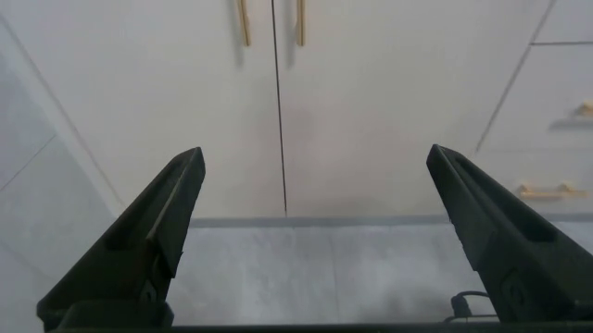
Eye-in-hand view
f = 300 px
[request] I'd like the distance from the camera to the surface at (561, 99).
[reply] 52.8 cm
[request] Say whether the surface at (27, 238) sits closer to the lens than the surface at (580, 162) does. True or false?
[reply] true
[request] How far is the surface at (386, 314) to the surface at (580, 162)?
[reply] 54.9 cm
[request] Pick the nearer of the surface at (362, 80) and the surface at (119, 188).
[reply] the surface at (362, 80)
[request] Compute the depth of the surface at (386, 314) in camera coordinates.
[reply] 68.9 cm
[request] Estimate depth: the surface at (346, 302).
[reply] 71.0 cm
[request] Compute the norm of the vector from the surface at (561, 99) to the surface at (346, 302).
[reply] 60.0 cm
